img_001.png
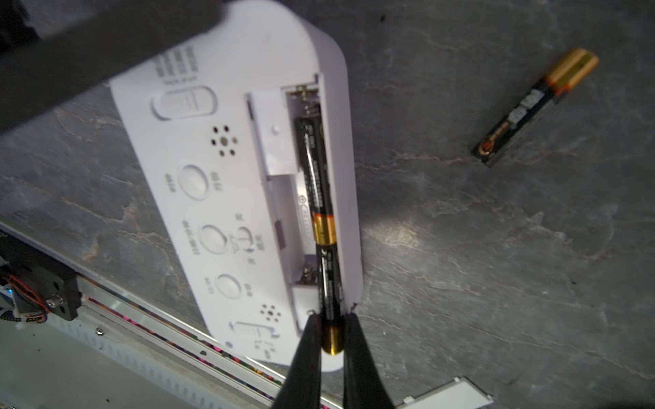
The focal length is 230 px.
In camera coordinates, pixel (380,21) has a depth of 9.1 cm.
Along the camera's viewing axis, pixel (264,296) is 9.3 cm out.
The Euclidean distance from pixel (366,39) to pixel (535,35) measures 6.0 cm.
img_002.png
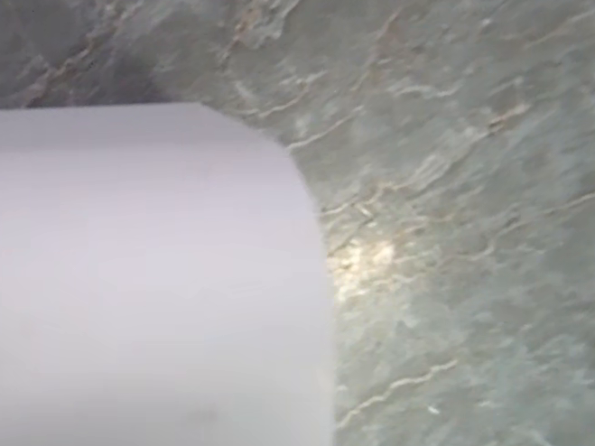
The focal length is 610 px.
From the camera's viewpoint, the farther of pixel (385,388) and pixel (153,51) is pixel (385,388).
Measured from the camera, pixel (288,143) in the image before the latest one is 7.0 cm away.
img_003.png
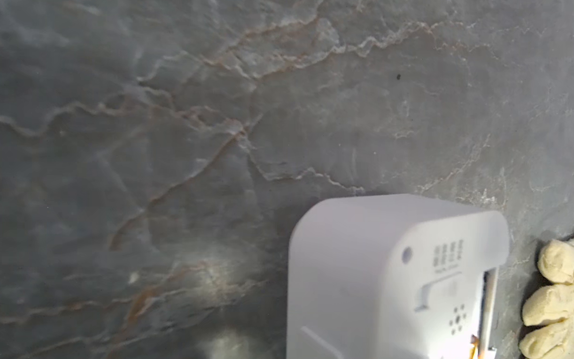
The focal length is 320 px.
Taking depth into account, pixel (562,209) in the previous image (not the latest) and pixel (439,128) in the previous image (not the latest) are 3.2 cm apart.
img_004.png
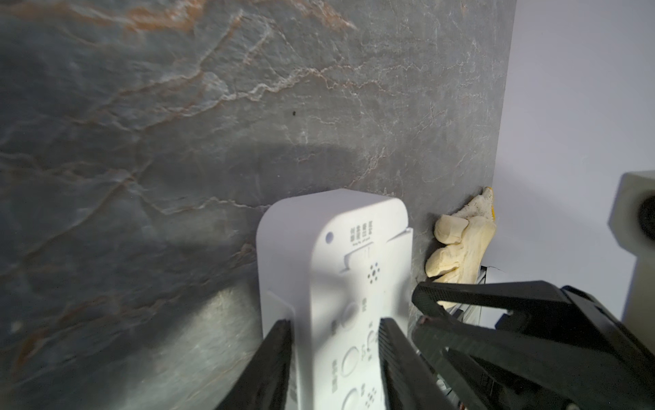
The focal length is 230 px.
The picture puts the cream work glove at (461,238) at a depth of 32.7 cm.
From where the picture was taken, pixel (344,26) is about 14.2 cm away.
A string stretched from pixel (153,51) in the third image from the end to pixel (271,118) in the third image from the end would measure 2.6 cm.
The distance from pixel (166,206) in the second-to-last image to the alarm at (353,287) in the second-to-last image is 5.5 cm.
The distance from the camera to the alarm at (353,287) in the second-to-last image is 7.7 cm.
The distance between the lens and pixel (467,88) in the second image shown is 13.6 cm.
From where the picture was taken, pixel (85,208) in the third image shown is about 8.1 cm away.
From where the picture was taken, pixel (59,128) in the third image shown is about 7.8 cm away.
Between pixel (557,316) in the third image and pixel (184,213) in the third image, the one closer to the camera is pixel (184,213) in the third image.
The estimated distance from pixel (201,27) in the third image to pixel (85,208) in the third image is 5.3 cm.
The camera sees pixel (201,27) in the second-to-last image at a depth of 9.3 cm.
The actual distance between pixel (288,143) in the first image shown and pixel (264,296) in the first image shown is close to 5.9 cm.
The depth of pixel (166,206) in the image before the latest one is 9.1 cm.
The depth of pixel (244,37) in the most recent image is 10.1 cm.
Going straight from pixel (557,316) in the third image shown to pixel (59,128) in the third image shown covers 37.4 cm.
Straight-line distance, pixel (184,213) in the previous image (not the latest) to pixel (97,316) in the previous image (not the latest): 3.2 cm.
